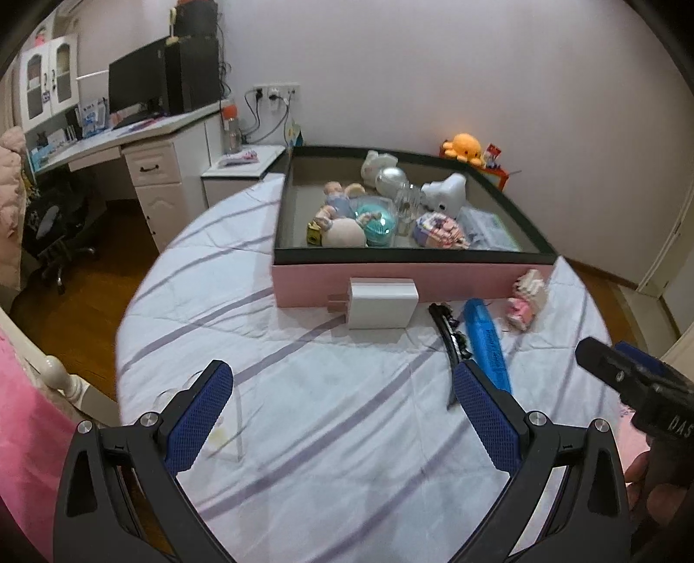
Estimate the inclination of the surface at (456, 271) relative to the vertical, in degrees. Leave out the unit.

3

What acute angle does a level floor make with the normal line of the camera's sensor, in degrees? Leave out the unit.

45

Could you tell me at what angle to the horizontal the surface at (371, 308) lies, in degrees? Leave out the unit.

83

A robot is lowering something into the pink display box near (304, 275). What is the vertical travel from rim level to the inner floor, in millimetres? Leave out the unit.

51

